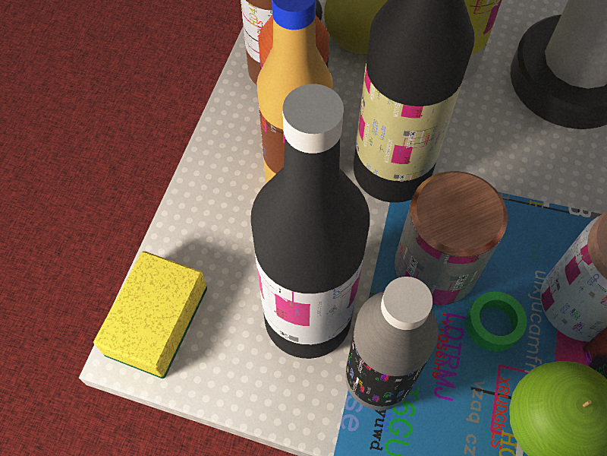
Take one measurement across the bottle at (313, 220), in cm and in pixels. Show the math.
True span ≈ 7.3 cm
Edge pixels: (252, 229), (369, 213)
Apparent span = √((369 - 252)² + (229 - 213)²) = 118 px
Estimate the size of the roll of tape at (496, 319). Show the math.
True span ≈ 5.1 cm
Edge pixels: (478, 345), (513, 297)
Apparent span = √((513 - 478)² + (345 - 297)²) = 59 px
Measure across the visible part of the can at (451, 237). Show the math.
True span ≈ 7.2 cm
Edge pixels: (408, 212), (488, 259)
Apparent span = √((488 - 408)² + (259 - 212)²) = 93 px
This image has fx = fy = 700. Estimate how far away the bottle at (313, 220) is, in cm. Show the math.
Distance from the camera = focal length · true span / apparent span = 700 · 7.3 / 118 = 43.3 cm
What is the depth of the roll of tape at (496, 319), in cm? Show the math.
Distance from the camera = focal length · true span / apparent span = 700 · 5.1 / 59 = 60.5 cm
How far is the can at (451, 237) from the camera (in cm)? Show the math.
Distance from the camera = focal length · true span / apparent span = 700 · 7.2 / 93 = 54.2 cm
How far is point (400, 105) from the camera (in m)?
0.531
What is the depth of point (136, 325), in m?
0.572
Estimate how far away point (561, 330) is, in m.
0.596
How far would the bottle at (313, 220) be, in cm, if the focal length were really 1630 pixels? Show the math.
Distance from the camera = focal length · true span / apparent span = 1630 · 7.3 / 118 = 100.8 cm
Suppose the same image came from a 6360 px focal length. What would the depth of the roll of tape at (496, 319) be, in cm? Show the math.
Distance from the camera = focal length · true span / apparent span = 6360 · 5.1 / 59 = 549.8 cm
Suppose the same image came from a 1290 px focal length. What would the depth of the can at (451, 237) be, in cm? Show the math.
Distance from the camera = focal length · true span / apparent span = 1290 · 7.2 / 93 = 99.9 cm
